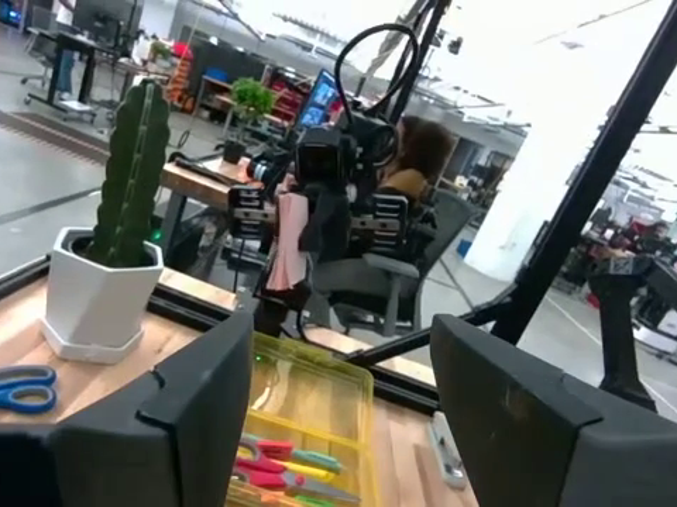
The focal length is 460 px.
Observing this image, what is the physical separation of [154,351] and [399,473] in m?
0.389

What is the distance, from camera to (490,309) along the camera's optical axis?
0.745 metres

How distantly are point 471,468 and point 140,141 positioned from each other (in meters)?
0.576

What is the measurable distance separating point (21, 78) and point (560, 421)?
7.085 m

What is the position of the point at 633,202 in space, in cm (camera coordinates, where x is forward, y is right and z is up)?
(543.2, 338.1, 59.0)

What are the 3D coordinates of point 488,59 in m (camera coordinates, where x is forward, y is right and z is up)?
(5.208, 1.668, 2.165)

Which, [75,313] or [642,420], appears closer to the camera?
[642,420]

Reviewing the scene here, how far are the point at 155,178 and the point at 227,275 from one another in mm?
2294

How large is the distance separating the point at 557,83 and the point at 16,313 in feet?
18.446

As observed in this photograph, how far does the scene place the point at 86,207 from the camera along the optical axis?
3330mm

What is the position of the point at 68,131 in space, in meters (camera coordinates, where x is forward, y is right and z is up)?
(4.947, -3.051, 1.379)

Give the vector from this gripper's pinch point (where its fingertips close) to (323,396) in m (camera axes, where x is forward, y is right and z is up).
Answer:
(0.557, -0.025, -0.190)

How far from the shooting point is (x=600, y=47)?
4842 millimetres

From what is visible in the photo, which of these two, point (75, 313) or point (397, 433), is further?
point (397, 433)

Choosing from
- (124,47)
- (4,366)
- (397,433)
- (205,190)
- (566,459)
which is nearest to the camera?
(566,459)

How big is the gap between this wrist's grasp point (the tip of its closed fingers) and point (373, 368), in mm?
742

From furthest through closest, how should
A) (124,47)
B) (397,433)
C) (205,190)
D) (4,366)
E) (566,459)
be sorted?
1. (124,47)
2. (205,190)
3. (397,433)
4. (4,366)
5. (566,459)

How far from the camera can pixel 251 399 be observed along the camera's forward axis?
599 millimetres

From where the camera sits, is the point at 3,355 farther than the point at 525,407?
Yes

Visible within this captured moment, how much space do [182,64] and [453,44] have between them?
3087 millimetres

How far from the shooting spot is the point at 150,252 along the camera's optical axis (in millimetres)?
612

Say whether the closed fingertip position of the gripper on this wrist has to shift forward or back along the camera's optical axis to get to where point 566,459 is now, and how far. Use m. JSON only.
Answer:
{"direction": "back", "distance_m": 0.048}

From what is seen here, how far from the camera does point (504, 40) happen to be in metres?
5.097

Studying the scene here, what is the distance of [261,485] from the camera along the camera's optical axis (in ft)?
1.574

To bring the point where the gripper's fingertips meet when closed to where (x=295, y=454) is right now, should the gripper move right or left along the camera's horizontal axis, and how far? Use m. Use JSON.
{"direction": "left", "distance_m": 0.055}

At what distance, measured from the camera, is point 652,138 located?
5.176m

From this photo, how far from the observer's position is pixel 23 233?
261.3 cm
